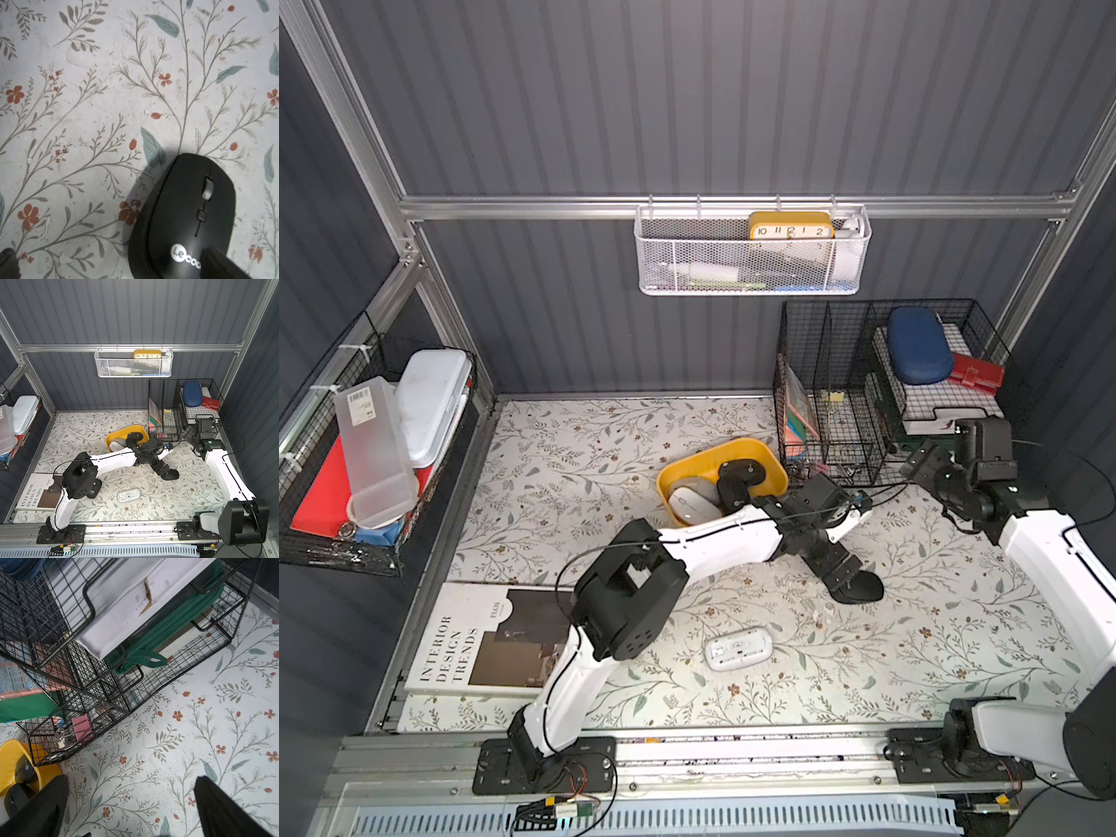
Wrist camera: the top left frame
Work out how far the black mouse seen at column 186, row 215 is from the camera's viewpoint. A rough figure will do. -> 127 mm
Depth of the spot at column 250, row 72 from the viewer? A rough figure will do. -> 199 mm
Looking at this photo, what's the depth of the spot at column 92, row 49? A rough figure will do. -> 164 mm
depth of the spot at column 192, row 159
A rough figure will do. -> 149 mm
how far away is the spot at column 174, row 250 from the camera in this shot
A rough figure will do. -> 118 mm
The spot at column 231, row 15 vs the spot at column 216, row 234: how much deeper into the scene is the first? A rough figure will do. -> 76 mm
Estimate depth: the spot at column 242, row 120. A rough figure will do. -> 186 mm
